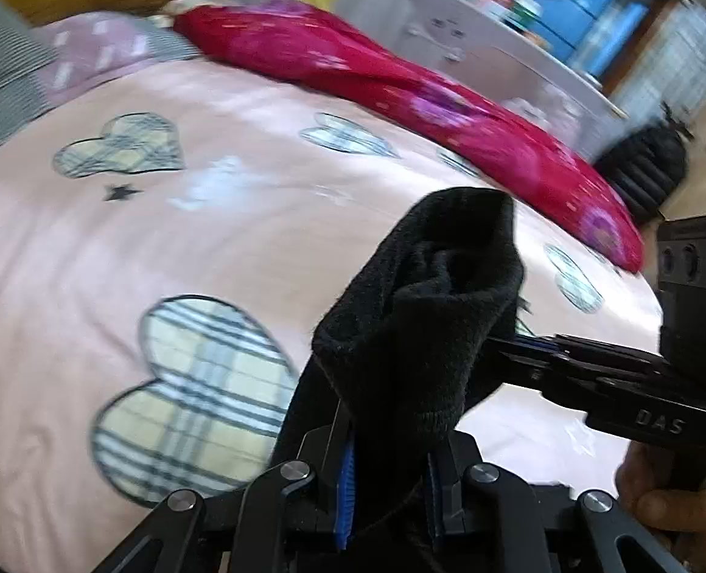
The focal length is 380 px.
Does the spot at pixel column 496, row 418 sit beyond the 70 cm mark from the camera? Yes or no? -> no
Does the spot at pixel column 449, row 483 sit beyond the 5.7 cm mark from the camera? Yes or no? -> yes
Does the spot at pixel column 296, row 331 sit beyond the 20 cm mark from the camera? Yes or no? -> yes
